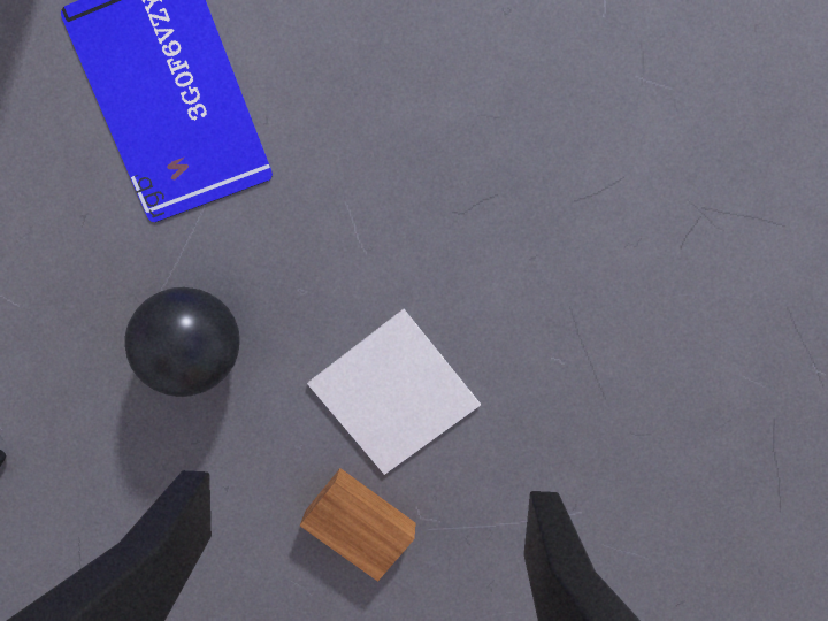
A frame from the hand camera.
**sideways offset the ball vs gripper**
7.4 cm left.

**sideways offset the card vs gripper**
8.8 cm left.

**sideways offset the block @ <359, 524> vs gripper**
1.5 cm left.

**sideways offset the spot at <454, 191> vs gripper**
2.3 cm right.

